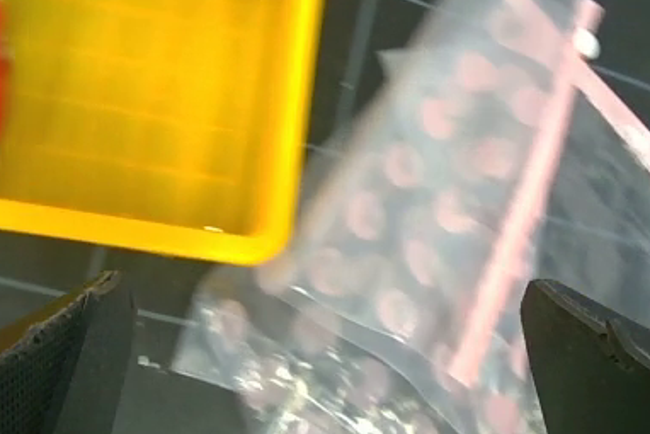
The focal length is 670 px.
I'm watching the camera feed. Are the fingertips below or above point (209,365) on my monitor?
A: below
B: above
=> B
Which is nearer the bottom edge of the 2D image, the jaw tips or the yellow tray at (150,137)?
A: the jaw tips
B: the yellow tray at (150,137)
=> A
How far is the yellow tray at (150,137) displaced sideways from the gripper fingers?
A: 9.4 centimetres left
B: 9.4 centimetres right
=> A
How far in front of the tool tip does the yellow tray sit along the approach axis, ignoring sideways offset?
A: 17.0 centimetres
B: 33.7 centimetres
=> A
